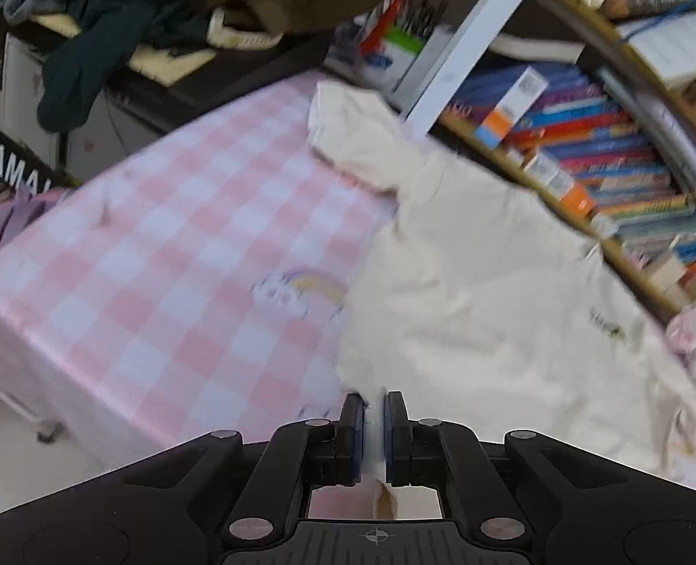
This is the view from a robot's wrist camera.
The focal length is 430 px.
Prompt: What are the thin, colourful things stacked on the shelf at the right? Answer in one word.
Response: Books

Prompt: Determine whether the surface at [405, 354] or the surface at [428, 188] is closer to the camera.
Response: the surface at [405, 354]

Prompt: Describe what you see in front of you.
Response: My black gripper is over a table with a pink and white checked cover, where a cream-coloured garment is spread out beside shelves of books.

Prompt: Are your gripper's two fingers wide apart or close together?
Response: They are close together.

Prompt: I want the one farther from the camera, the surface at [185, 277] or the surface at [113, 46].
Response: the surface at [113, 46]

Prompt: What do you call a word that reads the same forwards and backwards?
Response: A palindrome

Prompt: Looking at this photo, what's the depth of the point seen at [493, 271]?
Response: 46.1 cm

